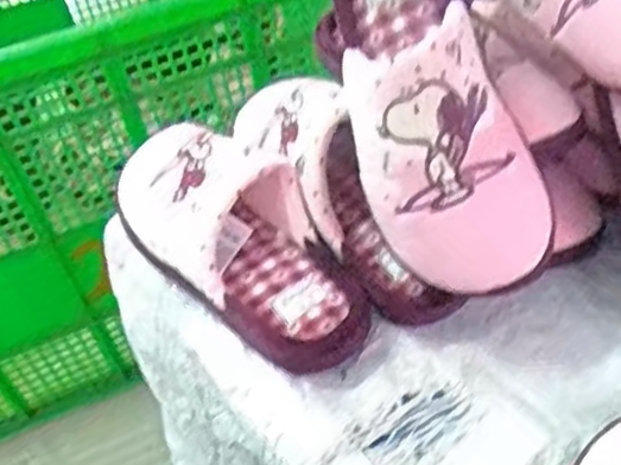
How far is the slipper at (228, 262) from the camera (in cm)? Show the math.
Edge pixels: (138, 147), (366, 340)
True span across the line of sight ≈ 19.7 cm
Span in the image = √((366 − 138)² + (340 − 147)²) = 299 px
Focal length ≈ 780 px
Depth = focal length × true span ÷ span in the image = 780 × 19.7 ÷ 299 = 51.4 cm
